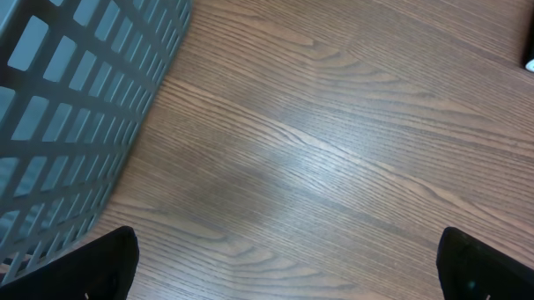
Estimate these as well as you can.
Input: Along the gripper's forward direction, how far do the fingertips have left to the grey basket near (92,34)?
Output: Around 11.8cm
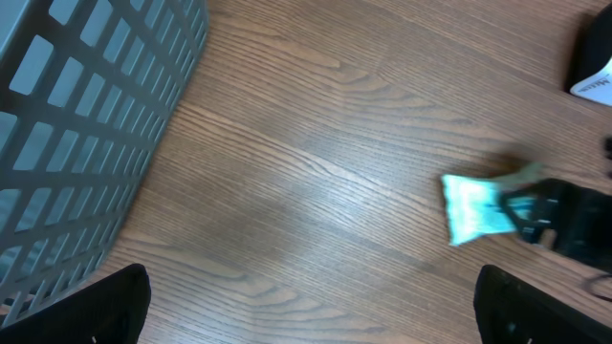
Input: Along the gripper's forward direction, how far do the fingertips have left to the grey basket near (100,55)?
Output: Around 12.2cm
